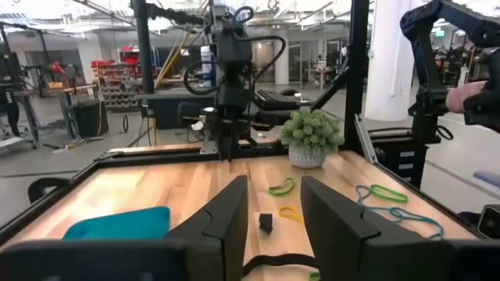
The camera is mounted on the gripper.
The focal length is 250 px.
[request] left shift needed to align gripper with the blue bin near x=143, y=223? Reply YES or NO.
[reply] YES.
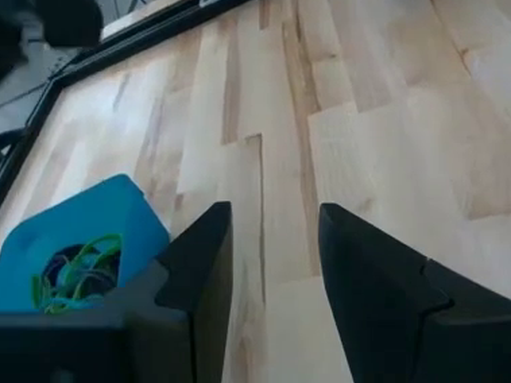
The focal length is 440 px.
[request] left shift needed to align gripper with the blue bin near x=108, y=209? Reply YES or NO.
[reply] YES.
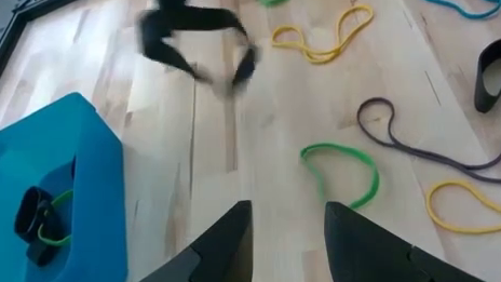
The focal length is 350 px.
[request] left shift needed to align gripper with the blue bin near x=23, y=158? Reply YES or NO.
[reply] YES.
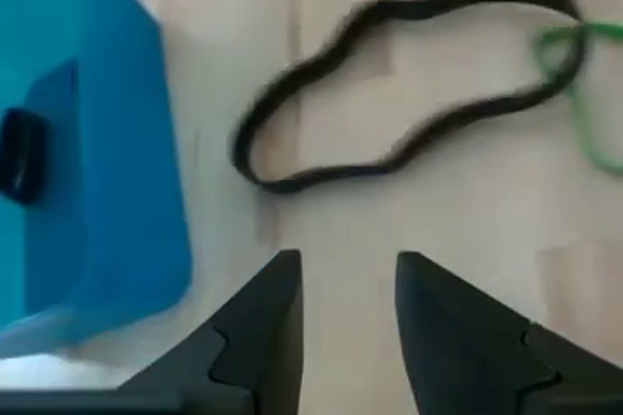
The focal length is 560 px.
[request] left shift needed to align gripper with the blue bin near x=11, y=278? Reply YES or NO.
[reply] YES.
